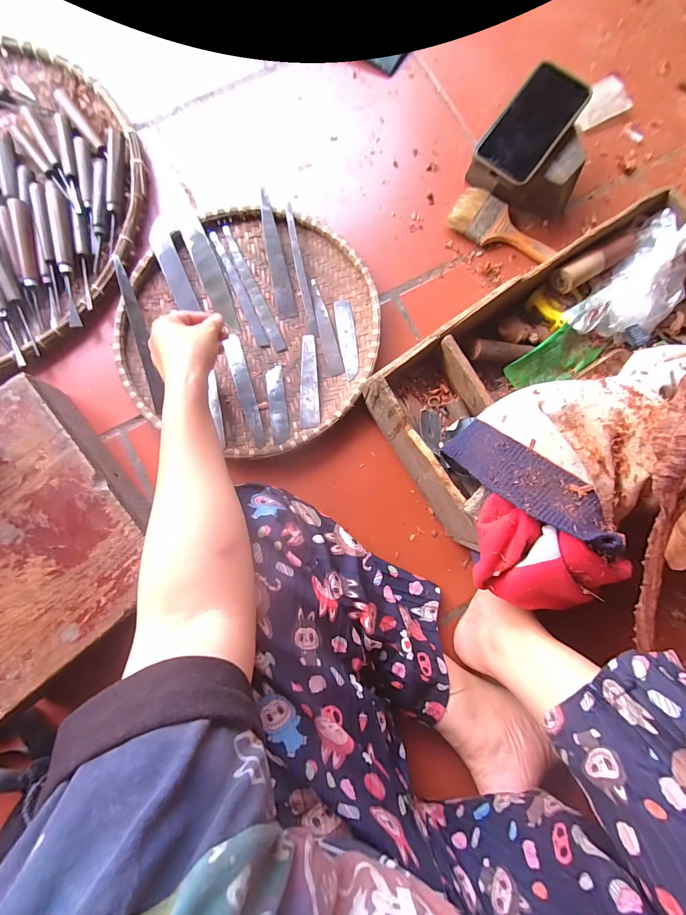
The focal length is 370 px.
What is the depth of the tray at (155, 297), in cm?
49.4
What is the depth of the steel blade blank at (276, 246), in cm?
51.2
